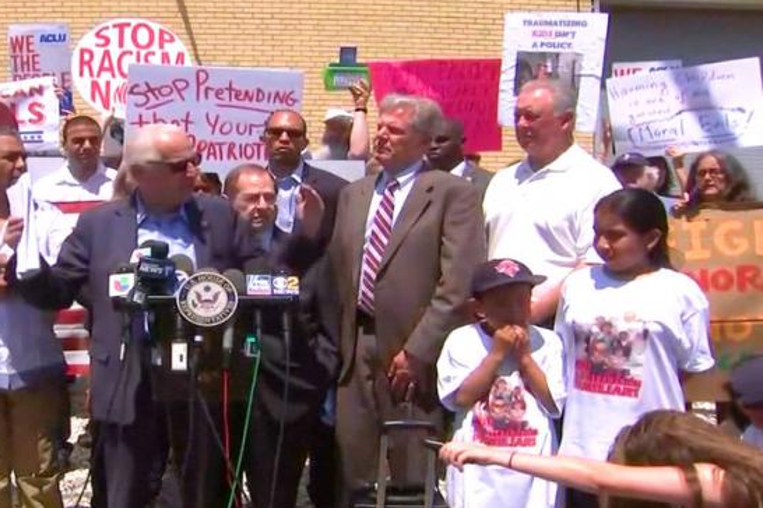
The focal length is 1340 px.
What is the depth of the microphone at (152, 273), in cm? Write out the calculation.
Edges: (152, 240), (152, 306)
Real size across the line of sight ~ 22.0 cm
Size in the image = 306 - 240 = 66 px
Depth = focal length * real size / size in the image = 1340 * 22.0 / 66 = 446.7 cm
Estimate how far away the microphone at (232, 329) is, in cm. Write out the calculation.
Edges: (229, 269), (228, 366)
Real size across the line of sight ~ 32.7 cm
Size in the image = sqrt((229 - 228)**2 + (366 - 269)**2) = 97 px
Depth = focal length * real size / size in the image = 1340 * 32.7 / 97 = 451.7 cm
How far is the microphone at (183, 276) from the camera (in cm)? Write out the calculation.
Edges: (173, 254), (178, 292)
Real size across the line of sight ~ 13.1 cm
Size in the image = sqrt((178 - 173)**2 + (292 - 254)**2) = 38 px
Depth = focal length * real size / size in the image = 1340 * 13.1 / 38 = 461.9 cm
